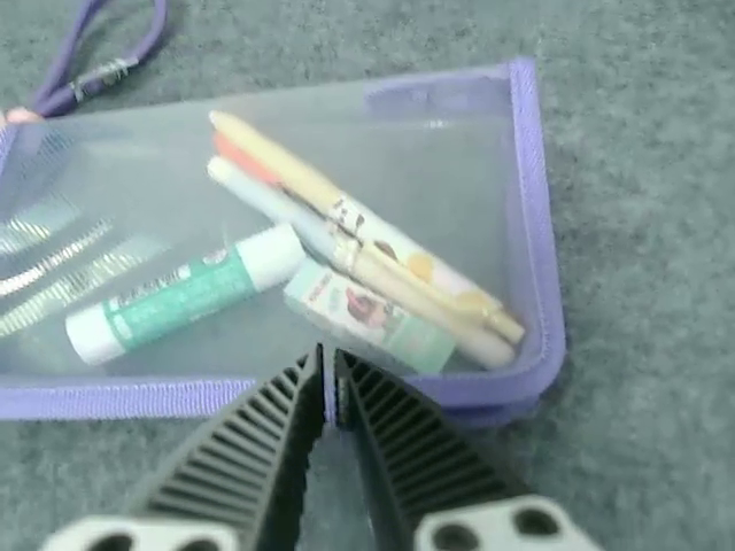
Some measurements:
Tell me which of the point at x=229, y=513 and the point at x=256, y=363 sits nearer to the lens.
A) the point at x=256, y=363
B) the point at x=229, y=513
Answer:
B) the point at x=229, y=513
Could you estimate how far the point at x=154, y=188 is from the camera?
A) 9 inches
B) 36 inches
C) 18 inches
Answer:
A) 9 inches
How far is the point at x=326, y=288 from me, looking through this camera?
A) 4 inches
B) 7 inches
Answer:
B) 7 inches
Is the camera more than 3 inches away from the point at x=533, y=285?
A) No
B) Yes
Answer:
B) Yes
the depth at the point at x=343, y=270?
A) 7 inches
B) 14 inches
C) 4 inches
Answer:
A) 7 inches
